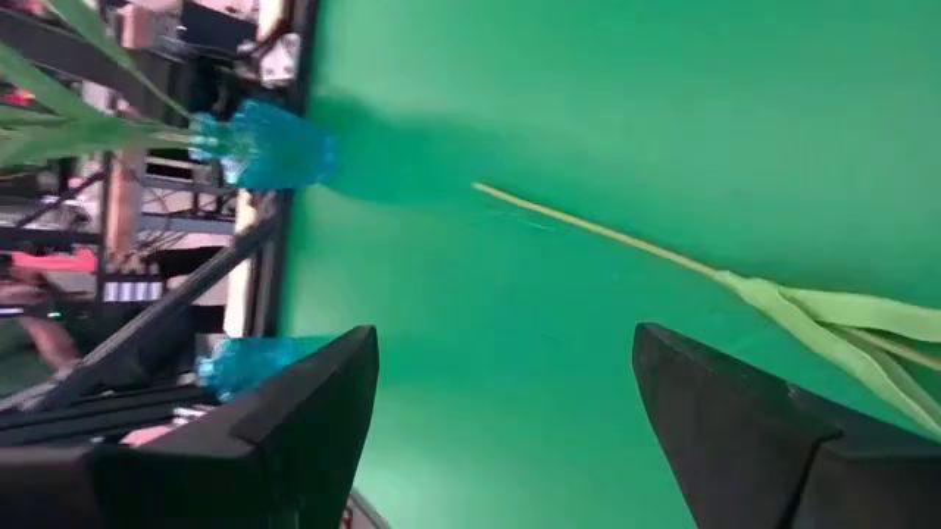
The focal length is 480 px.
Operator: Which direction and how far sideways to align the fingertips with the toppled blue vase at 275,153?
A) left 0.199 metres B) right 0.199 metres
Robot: A) left 0.199 metres
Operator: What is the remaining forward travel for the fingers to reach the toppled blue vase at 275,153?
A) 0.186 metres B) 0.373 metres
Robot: B) 0.373 metres
